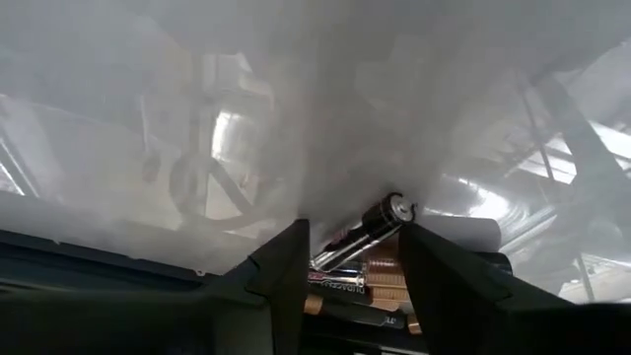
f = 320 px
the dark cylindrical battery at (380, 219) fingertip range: 2 cm
